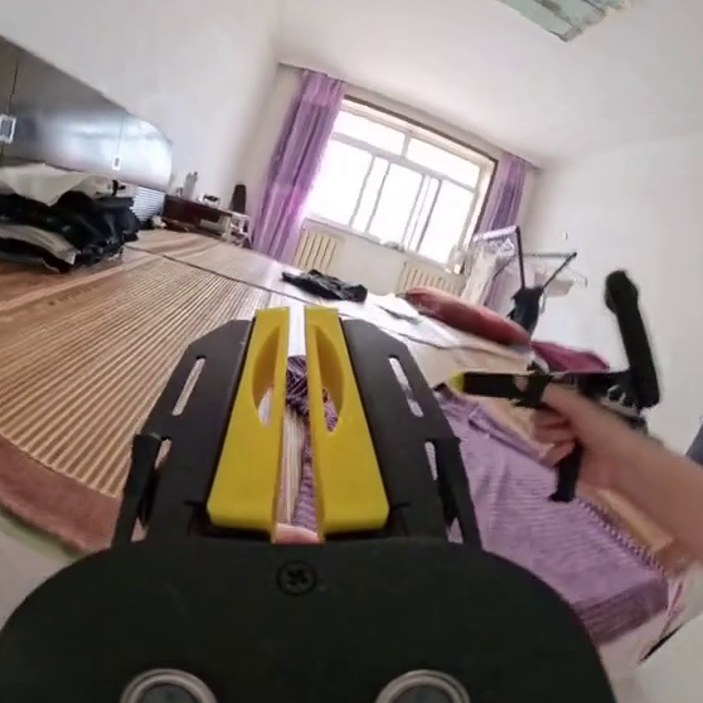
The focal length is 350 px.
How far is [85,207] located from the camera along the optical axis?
67.5cm

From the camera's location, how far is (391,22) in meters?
2.780

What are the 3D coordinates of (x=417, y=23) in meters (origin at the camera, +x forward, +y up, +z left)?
(2.704, 3.383, -0.860)

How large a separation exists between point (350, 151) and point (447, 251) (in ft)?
7.478

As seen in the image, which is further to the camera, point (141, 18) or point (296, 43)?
point (296, 43)

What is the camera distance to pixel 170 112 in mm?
1901

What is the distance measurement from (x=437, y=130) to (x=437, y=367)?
17.316 feet

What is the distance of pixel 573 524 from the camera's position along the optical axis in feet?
1.686

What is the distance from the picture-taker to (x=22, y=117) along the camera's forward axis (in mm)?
637

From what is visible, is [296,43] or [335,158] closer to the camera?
[296,43]

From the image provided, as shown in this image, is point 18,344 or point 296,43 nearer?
point 18,344

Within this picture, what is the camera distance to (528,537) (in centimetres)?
45.9

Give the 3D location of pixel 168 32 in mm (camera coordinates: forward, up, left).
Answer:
(1350, 1889, 1031)

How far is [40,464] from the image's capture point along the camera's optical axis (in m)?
0.231

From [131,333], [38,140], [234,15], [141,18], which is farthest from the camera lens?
[234,15]

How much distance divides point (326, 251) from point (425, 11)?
3591 mm

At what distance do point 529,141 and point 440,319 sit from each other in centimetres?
438.1

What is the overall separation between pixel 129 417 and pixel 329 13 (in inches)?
179.47

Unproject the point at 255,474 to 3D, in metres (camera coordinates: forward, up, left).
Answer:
(0.072, -0.027, 0.020)

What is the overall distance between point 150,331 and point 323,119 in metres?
5.202

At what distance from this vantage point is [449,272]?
5581 mm

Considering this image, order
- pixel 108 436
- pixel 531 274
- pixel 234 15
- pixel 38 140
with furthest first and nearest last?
pixel 531 274 → pixel 234 15 → pixel 38 140 → pixel 108 436

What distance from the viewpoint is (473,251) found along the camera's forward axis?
4.873m
